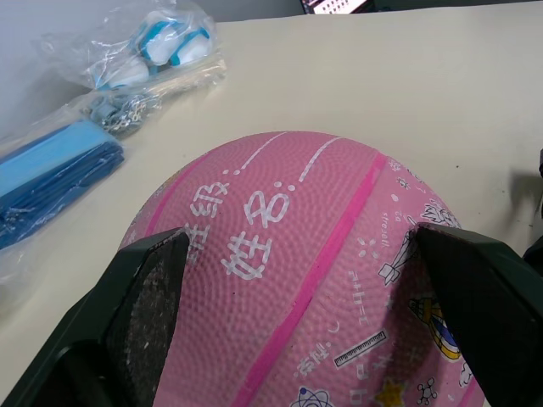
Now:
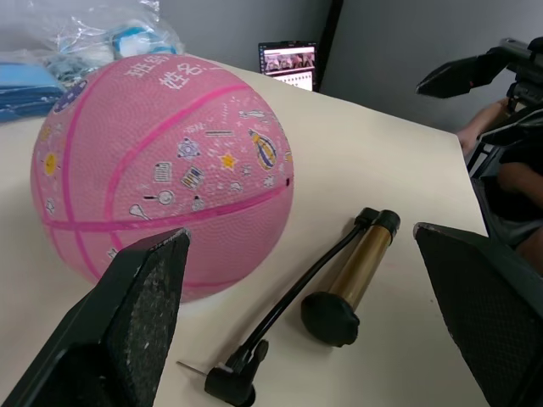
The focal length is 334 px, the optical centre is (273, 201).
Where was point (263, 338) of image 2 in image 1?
out of view
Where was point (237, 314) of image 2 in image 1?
out of view
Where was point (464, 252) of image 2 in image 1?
on the gripper
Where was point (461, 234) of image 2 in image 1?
on the gripper
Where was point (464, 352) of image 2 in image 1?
on the gripper
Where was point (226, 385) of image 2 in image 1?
out of view
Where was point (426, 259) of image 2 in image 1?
on the gripper
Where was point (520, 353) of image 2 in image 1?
on the gripper
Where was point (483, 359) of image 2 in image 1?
on the gripper
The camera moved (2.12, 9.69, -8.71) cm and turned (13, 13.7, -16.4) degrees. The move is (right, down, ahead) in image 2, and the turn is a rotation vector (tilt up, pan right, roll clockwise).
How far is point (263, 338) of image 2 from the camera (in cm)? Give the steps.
Match in image 1: out of view, so can't triangulate
Depth ≈ 22.2 cm
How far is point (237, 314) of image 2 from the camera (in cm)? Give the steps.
Match in image 1: out of view, so can't triangulate
Depth ≈ 23.5 cm
